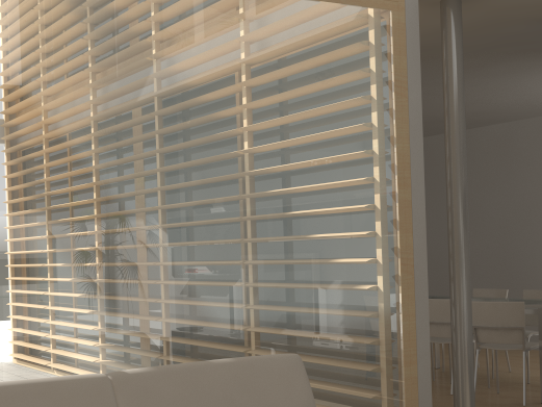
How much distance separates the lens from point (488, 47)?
694 cm

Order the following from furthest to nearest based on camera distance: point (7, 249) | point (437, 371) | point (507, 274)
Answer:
point (507, 274), point (437, 371), point (7, 249)

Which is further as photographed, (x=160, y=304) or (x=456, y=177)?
(x=456, y=177)

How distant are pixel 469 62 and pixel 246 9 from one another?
3214mm

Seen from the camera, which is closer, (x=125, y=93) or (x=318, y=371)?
(x=125, y=93)

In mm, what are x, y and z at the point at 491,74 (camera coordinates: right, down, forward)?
(1861, -1086, 8053)

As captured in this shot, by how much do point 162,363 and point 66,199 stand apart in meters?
0.92

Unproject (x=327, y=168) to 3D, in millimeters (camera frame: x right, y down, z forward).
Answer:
(298, -187, 4992)

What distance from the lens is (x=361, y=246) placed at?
509 cm

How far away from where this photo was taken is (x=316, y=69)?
499 centimetres

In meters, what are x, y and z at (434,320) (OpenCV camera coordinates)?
(1.41, 1.01, 8.03)

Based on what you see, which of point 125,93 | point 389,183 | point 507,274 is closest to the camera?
point 125,93

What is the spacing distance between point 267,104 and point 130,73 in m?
0.78

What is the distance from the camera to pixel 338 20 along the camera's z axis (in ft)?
16.7

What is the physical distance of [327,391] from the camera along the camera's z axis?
491cm

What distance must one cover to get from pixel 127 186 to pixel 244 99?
808mm

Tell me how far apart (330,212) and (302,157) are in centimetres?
34

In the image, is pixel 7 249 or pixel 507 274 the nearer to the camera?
pixel 7 249

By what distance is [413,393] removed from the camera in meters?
5.23

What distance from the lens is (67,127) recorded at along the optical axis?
4.20 meters

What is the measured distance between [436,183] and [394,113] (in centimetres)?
720

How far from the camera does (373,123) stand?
518 cm

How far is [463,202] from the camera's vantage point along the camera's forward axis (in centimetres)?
544
